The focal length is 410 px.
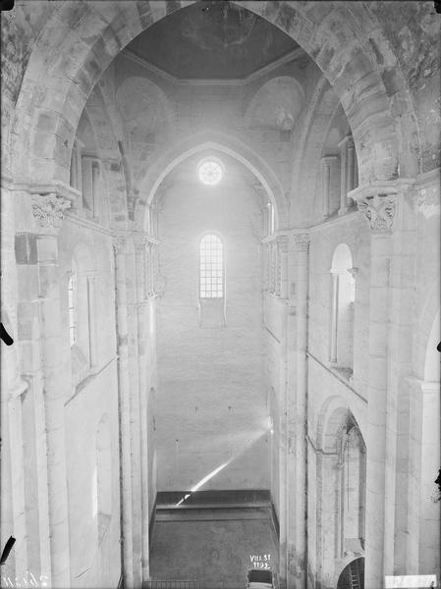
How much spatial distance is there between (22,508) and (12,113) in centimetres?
524

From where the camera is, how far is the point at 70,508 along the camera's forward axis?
7.38 m

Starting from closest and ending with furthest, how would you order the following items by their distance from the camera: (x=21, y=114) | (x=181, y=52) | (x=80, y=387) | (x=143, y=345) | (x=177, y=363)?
(x=21, y=114) → (x=80, y=387) → (x=181, y=52) → (x=143, y=345) → (x=177, y=363)

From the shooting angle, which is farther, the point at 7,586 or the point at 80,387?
the point at 80,387

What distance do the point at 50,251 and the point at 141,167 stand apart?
699cm

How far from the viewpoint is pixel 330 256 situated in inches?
406

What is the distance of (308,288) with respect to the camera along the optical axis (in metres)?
12.2

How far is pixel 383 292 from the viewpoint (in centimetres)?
619

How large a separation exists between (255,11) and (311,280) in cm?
729

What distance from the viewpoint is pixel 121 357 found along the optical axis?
1190cm

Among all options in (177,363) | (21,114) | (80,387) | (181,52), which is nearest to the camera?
(21,114)

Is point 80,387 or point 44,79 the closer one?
point 44,79

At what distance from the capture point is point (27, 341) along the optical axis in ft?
18.6

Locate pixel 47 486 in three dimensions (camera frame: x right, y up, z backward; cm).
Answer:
(-251, -279, -601)

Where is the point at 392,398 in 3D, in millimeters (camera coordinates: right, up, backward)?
(2529, -1525, -6082)

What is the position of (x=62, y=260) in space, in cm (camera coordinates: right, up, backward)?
(-296, 63, -774)

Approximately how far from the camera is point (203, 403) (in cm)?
1900

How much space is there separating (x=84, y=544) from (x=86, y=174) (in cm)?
827

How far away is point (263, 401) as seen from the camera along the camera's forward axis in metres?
18.9

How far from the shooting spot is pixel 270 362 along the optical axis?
55.6 feet

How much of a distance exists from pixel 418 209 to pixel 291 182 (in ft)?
23.2

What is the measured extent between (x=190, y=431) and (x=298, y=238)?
36.4ft

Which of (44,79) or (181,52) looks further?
(181,52)
